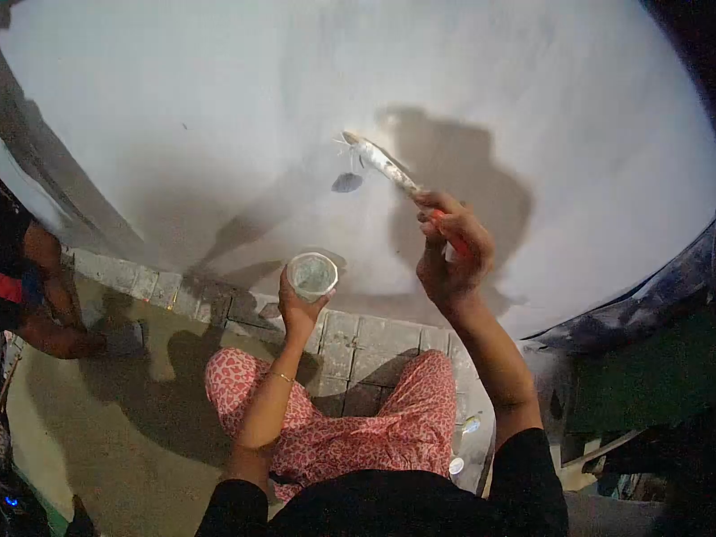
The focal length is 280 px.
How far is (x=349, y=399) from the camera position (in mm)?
784

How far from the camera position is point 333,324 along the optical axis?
0.88 meters

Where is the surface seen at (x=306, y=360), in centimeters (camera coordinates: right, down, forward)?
(-15.9, 29.5, 83.0)

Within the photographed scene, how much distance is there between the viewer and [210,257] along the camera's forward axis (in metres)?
0.70

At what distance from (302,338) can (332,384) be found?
42.3 cm

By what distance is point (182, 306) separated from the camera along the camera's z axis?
2.662 ft

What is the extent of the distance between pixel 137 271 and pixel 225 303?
0.43 metres

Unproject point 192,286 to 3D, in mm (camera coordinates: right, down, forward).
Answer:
(-597, 65, 869)

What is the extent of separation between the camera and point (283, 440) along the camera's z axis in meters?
0.41

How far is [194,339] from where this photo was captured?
0.78m

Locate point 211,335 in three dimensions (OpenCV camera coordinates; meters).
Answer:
(-0.478, 0.224, 0.799)

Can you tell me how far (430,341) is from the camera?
2.953 feet

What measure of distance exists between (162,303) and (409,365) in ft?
2.85

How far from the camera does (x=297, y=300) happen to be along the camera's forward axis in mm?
470

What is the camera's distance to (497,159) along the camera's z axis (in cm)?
29.8

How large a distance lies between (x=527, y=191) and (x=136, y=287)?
1197 millimetres
